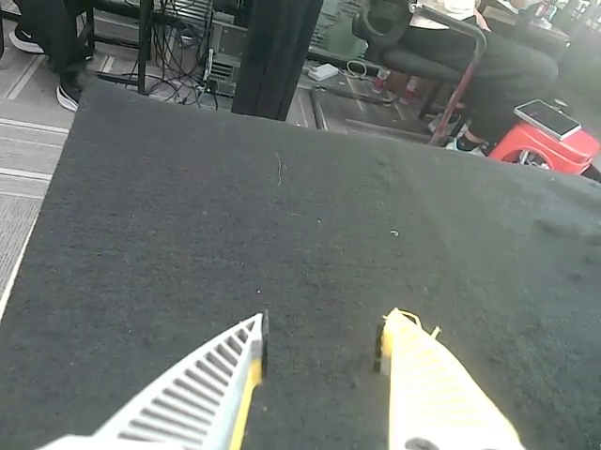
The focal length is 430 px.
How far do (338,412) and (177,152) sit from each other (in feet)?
0.690

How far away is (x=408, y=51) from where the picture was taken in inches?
60.66

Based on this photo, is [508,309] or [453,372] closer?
[453,372]

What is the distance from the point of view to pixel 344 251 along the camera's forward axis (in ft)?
0.976

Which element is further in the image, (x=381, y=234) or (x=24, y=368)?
(x=381, y=234)

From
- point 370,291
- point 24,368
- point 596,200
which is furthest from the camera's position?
point 596,200

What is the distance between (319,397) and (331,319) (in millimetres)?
48

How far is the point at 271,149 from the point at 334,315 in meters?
0.156

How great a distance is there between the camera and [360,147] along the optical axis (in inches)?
15.39

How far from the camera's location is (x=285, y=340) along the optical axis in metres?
0.240

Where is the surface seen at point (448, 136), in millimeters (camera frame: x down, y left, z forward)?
(-341, -641, 1739)

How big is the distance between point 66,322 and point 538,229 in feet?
1.232

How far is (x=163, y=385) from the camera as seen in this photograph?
0.089 m

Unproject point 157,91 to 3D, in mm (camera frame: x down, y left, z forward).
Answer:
(-433, 447, 1435)

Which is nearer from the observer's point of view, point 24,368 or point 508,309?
point 24,368

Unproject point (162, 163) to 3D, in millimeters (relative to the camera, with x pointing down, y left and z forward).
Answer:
(-41, 92, 307)

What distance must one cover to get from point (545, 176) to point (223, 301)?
1.259 feet

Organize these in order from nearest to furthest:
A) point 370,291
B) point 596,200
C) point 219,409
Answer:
point 219,409 < point 370,291 < point 596,200

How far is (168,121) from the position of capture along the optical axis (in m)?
0.342

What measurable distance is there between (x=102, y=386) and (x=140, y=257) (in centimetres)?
7.6

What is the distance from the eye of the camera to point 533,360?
0.281 metres

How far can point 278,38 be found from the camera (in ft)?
3.435

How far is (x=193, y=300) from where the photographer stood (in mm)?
241
